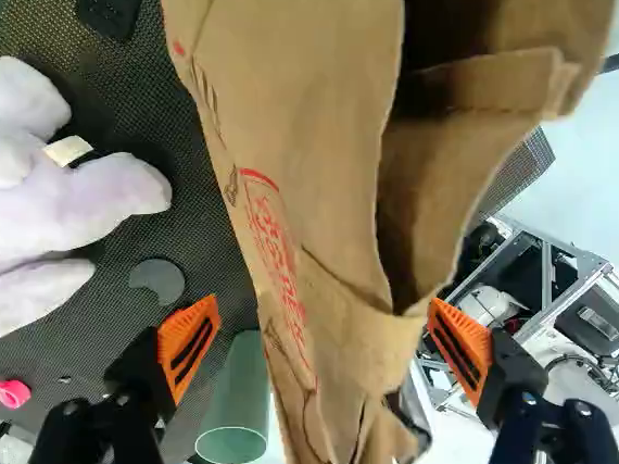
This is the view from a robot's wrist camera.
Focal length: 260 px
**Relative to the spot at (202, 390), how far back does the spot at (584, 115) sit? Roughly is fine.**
Around 0.40 metres

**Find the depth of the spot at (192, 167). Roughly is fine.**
Around 0.35 metres

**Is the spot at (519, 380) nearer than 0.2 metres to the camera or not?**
Yes

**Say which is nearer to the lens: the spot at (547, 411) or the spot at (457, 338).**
The spot at (547, 411)

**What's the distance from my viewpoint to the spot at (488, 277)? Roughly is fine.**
Around 0.77 metres

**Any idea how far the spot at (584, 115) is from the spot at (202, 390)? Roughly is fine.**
Around 1.51 metres

